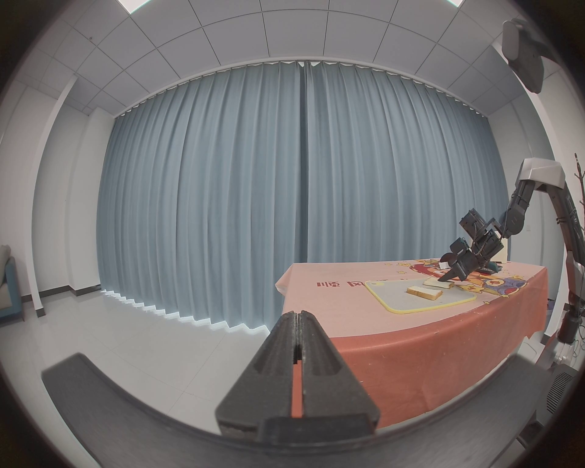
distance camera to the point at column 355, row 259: 1.25 meters
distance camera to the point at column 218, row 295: 1.33 meters
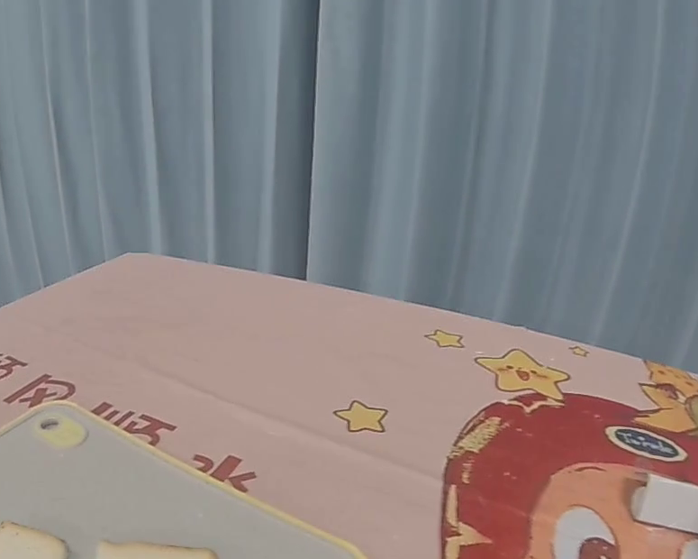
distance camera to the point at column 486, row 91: 0.92 meters
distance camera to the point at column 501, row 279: 0.99 meters
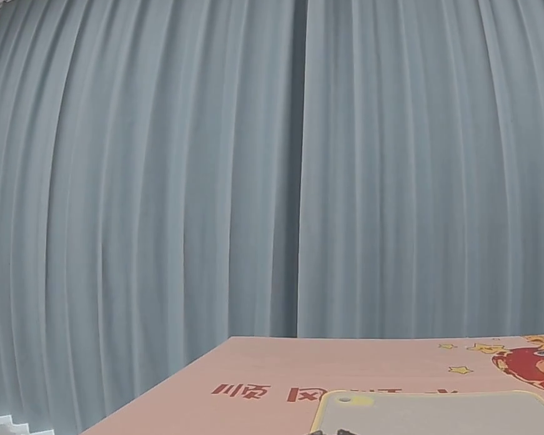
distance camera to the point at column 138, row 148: 1.41 meters
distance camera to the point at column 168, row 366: 1.26 meters
